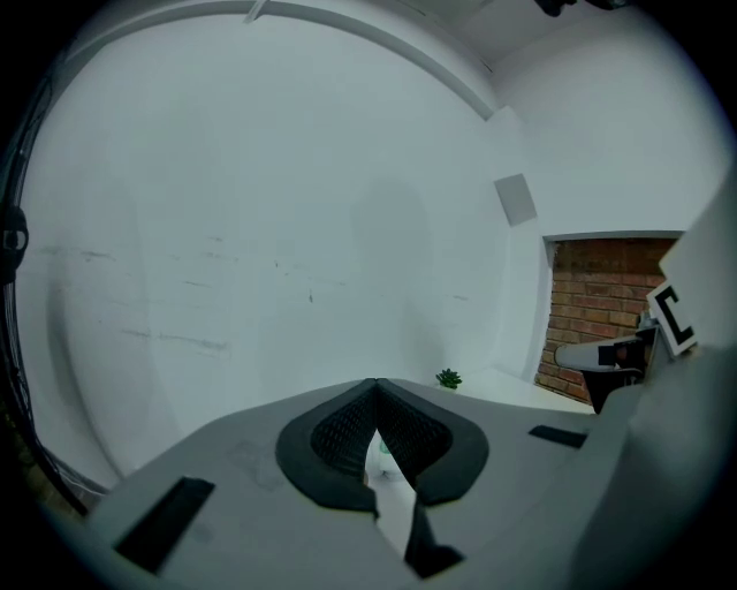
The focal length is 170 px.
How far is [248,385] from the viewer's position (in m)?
0.29

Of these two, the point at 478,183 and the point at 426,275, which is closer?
the point at 426,275

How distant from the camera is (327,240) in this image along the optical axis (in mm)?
344

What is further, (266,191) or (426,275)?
(426,275)

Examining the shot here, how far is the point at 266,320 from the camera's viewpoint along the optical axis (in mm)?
303

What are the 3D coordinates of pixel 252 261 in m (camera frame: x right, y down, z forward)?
(-0.219, -0.066, 0.285)

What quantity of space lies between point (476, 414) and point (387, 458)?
0.28 metres

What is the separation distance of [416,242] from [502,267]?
0.51m

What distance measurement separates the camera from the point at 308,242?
0.33 m

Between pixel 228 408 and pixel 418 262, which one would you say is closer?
pixel 228 408

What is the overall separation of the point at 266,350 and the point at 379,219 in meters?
0.38

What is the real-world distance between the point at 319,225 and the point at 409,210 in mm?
241

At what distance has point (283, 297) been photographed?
31.5 centimetres

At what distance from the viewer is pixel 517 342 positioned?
0.60m

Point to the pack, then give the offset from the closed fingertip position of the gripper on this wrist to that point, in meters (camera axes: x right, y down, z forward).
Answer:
(380,458), offset (0.009, 0.217, 0.118)

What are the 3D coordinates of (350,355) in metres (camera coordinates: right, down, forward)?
(-0.045, 0.135, 0.383)

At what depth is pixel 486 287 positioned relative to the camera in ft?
1.98

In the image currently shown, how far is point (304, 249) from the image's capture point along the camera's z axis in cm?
32.6
